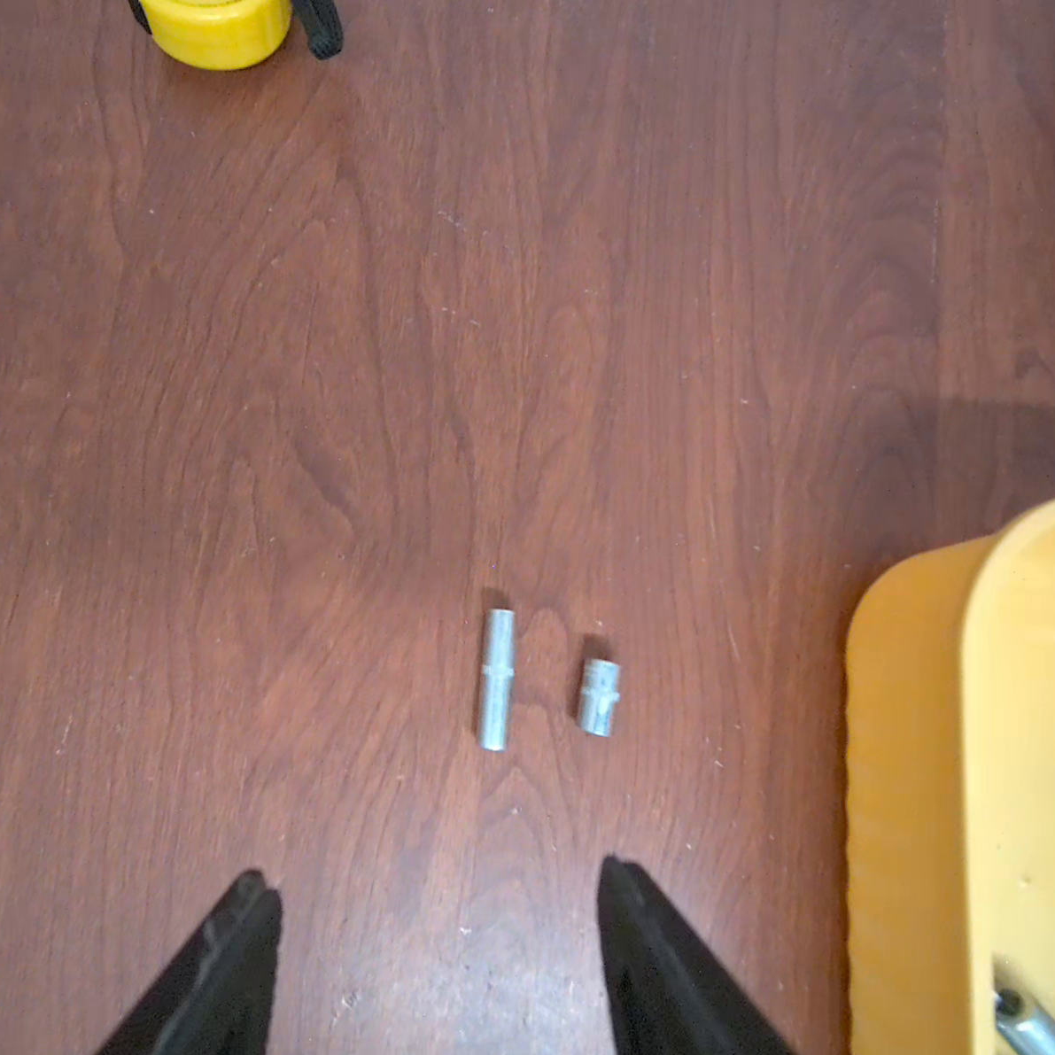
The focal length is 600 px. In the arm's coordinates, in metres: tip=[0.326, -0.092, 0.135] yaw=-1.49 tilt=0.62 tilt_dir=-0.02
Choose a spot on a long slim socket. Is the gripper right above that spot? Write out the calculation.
Long slim socket: pixel (501, 639)
Going straight down, the gripper lands at: (426, 735)
Offset right in the image ≈ 0.028 m
Offset up in the image ≈ 0.033 m
Image right, in the arm's axes = (cos(yaw), sin(yaw)) = (cos(-1.49), sin(-1.49)) = (0.081, -0.997)
Image up, in the arm's axes = (-sin(yaw), cos(yaw)) = (0.997, 0.081)
Move = offset right · image right + offset up · image up = 0.028 · (0.081, -0.997) + 0.033 · (0.997, 0.081) = (0.035, -0.025) m
Target = tip + move = (0.326, -0.092) + (0.035, -0.025) = (0.361, -0.117) m
Distance to move = √(0.035² + (-0.025)²) = 0.043 m
Lined up (within 0.02 m)? 0.043 ≥ 0.02, so no
